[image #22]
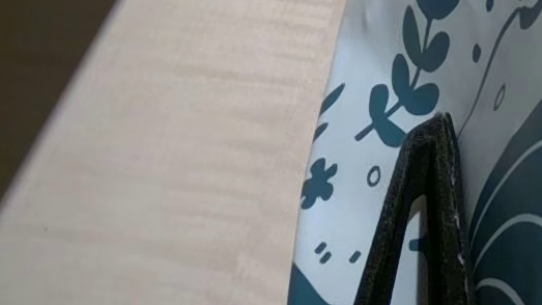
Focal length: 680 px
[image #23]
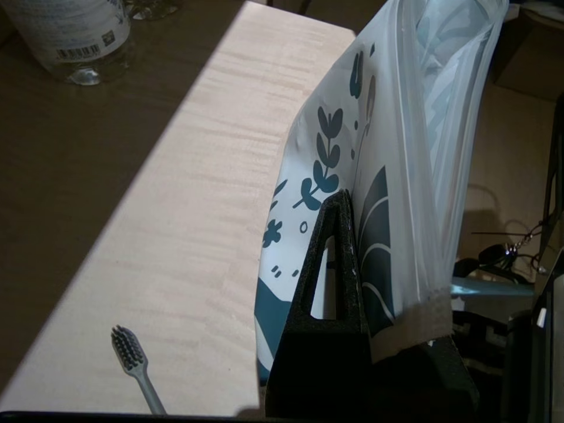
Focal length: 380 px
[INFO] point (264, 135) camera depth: 28.3 centimetres
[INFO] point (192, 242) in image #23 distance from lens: 24.1 centimetres
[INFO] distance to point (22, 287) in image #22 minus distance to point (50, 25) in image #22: -4.7 centimetres
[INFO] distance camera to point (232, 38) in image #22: 26.5 centimetres
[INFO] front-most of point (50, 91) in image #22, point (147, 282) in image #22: Point (147, 282) in image #22
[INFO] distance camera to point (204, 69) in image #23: 31.2 centimetres
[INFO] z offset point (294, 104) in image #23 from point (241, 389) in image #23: 9.5 centimetres
